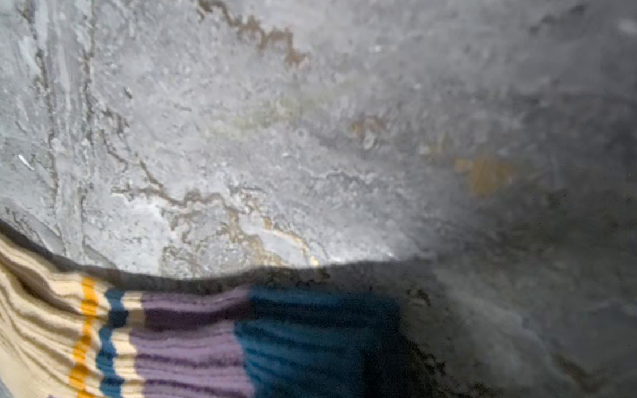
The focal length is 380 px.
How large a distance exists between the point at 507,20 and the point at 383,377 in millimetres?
67

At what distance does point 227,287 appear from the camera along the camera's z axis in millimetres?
113

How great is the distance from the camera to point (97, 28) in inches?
4.56

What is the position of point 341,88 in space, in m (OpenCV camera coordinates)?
(0.005, -0.021, 0.079)

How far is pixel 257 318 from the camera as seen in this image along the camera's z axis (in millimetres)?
102

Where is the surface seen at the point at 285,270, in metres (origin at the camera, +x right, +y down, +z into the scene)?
(-0.009, 0.018, 0.099)

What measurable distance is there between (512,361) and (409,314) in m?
0.02

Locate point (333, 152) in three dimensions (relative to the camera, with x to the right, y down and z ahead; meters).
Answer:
(0.003, -0.009, 0.083)

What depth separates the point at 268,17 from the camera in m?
0.09

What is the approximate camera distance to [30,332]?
17.4cm

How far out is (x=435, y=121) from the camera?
0.07 metres

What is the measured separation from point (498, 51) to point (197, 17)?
2.69 inches

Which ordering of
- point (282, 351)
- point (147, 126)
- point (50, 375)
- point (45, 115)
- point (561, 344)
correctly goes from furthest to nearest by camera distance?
point (50, 375)
point (45, 115)
point (147, 126)
point (282, 351)
point (561, 344)

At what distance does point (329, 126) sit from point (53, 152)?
0.390ft

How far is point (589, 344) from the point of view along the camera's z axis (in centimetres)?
6.5

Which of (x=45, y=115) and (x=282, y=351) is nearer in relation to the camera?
(x=282, y=351)

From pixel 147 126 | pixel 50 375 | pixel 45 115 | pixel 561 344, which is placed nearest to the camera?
pixel 561 344

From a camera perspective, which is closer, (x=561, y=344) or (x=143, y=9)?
(x=561, y=344)

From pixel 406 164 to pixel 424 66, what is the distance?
0.02m

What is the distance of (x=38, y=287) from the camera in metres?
0.17

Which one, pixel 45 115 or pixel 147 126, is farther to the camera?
pixel 45 115

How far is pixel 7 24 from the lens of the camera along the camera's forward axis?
0.14 metres

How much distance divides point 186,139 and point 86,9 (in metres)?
0.05
